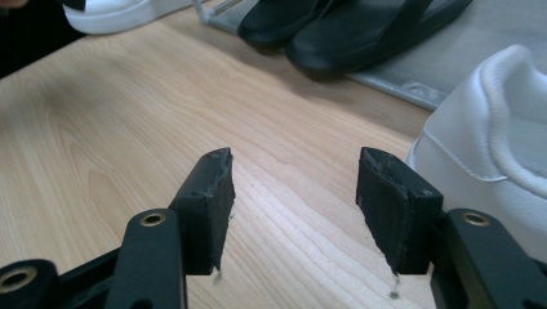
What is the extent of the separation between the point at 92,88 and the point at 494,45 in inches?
18.85

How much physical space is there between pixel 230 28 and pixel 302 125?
0.718ft

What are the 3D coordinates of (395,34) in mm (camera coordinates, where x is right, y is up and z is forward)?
(121, 119, 276)

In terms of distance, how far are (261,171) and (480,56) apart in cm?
25.1

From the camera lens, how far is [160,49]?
0.41m

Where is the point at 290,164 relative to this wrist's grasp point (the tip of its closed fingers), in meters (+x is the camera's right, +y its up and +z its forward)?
(0.007, -0.002, 0.128)

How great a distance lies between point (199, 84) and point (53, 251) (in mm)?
217

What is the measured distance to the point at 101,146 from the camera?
298mm

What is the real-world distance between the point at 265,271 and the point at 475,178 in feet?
0.44

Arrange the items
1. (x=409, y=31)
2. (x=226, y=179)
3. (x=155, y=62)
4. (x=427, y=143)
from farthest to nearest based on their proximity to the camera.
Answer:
(x=155, y=62)
(x=409, y=31)
(x=427, y=143)
(x=226, y=179)

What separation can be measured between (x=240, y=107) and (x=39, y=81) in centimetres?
33.5

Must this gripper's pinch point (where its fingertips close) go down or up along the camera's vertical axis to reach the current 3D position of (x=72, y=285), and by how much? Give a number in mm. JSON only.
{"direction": "down", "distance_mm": 22}

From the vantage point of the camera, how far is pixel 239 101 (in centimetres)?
30.5

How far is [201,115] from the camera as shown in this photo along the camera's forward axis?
0.30 meters

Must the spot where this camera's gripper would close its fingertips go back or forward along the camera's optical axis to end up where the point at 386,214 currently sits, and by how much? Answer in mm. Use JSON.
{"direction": "back", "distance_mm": 31}

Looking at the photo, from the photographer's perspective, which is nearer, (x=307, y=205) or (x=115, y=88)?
(x=307, y=205)

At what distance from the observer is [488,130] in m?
0.12

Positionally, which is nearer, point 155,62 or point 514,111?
point 514,111

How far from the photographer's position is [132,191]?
9.89 inches

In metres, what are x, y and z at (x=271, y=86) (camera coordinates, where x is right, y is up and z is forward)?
(-0.001, 0.074, 0.310)

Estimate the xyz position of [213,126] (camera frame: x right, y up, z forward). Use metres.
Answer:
(-0.060, 0.028, 0.285)

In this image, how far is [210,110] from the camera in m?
0.30

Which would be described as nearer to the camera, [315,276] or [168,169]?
[315,276]

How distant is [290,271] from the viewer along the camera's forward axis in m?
0.19

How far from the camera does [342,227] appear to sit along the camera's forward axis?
0.651 feet

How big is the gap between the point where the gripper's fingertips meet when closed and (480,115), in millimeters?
82

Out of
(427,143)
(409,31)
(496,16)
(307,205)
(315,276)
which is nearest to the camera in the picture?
(427,143)
